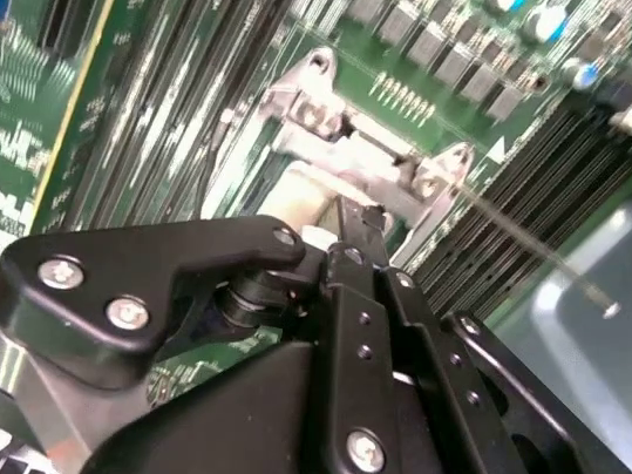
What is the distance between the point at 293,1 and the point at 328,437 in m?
0.118

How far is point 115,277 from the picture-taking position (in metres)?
0.074

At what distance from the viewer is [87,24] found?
13.4 centimetres

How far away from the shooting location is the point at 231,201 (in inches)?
6.36

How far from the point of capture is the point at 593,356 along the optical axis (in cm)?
15.5

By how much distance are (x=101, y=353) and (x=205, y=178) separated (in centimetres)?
10.0

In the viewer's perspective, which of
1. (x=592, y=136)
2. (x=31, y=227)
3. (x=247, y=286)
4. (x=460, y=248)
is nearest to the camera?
(x=247, y=286)

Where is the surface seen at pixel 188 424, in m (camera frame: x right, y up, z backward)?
(-0.017, -0.025, -0.061)

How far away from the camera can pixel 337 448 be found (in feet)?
0.197

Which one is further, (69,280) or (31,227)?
(31,227)

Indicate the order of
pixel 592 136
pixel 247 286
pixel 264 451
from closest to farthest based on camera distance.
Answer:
pixel 264 451
pixel 247 286
pixel 592 136

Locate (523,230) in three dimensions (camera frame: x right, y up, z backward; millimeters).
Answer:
(76, 2, -170)

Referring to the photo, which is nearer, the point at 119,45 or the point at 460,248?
the point at 119,45

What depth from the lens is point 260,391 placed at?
7.2 cm

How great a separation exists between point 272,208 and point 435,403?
9.4 cm

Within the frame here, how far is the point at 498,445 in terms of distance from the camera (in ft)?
0.247

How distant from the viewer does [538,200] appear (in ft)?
0.538

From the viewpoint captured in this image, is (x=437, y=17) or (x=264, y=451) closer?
(x=264, y=451)

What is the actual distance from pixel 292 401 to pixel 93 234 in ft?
0.146

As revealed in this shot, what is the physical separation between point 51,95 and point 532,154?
0.157m

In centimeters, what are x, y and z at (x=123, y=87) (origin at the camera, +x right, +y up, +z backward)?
(-5.8, 4.5, -14.0)

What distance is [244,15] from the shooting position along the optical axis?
133mm

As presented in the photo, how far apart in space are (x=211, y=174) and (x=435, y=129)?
0.248 feet
